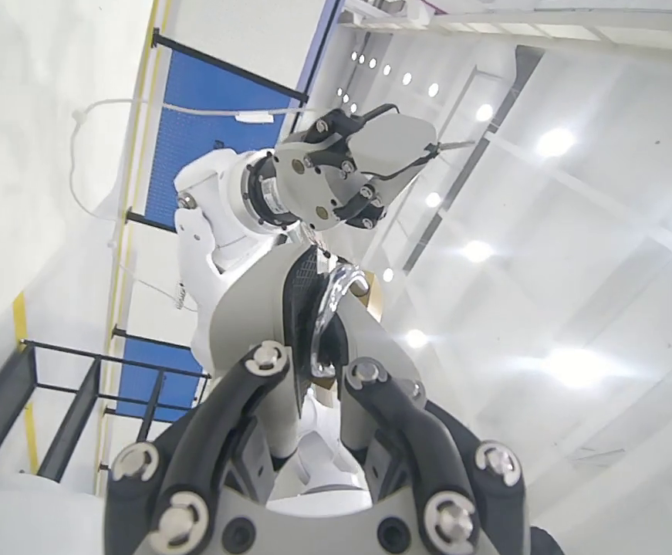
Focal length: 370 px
In this image, the depth of point <508, 308> is roughly 6.90 m.
The distance of point <604, 202> from point <652, 15> is about 2.62 m.
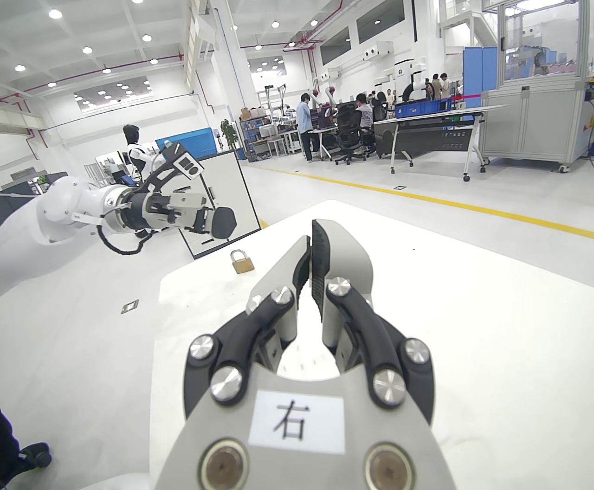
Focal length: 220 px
In this image, the depth of point <406, 256> is roughly 0.43 m.
The distance of the lock @ <242, 265> from point <461, 263> is about 0.45 m.
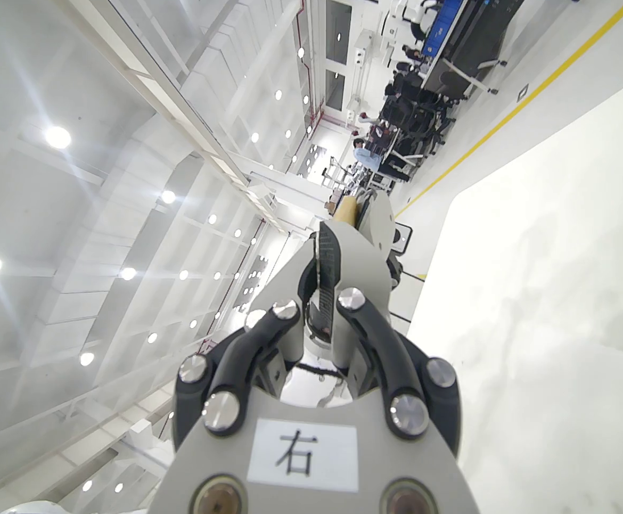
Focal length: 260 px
In this image, the depth of point <242, 299> is roughly 6.53 m.
The distance of point <407, 77> from point <470, 164> is about 1.53 m.
